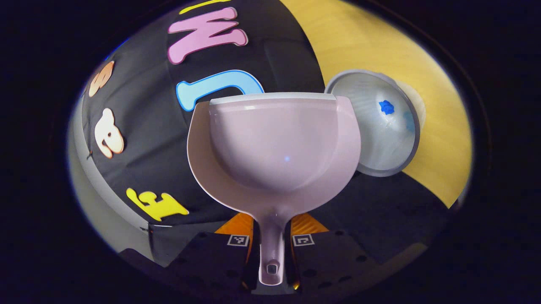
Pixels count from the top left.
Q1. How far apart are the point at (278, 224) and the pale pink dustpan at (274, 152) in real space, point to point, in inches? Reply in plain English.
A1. From the point at (278, 224) to the pale pink dustpan at (274, 152) it is 3.5 inches.

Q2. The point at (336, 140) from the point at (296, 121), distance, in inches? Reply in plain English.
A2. Going straight from the point at (336, 140) to the point at (296, 121) covers 2.2 inches.

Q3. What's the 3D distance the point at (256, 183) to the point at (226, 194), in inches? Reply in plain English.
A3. Going straight from the point at (256, 183) to the point at (226, 194) covers 1.6 inches.

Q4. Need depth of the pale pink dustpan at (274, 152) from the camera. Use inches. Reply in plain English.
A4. The pale pink dustpan at (274, 152) appears at a camera distance of 6.1 inches.

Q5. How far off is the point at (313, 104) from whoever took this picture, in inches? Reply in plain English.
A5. The point at (313, 104) lies at roughly 5.8 inches from the camera.

